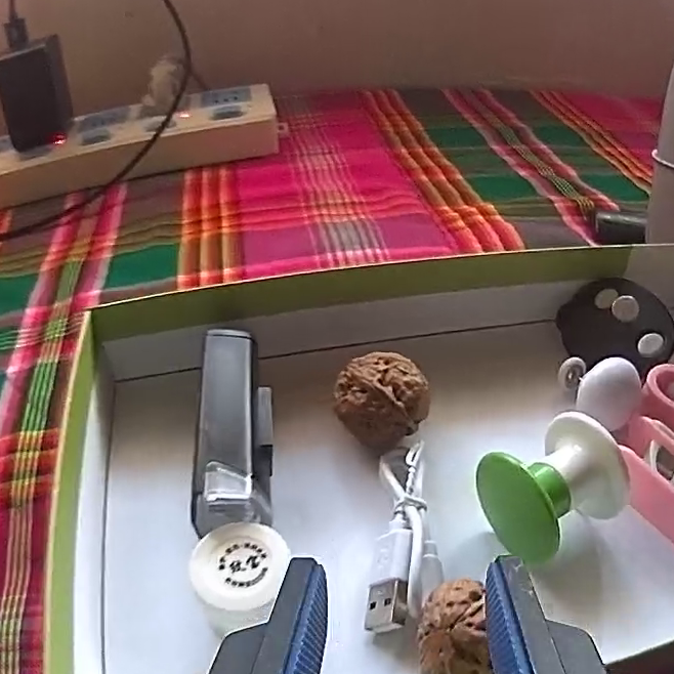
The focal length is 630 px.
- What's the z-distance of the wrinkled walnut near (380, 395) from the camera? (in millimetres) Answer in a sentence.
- The wrinkled walnut near (380, 395) is at a depth of 186 millimetres.
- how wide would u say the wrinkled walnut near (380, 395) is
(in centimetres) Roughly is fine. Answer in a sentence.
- For the wrinkled walnut near (380, 395), the width is 3 centimetres.
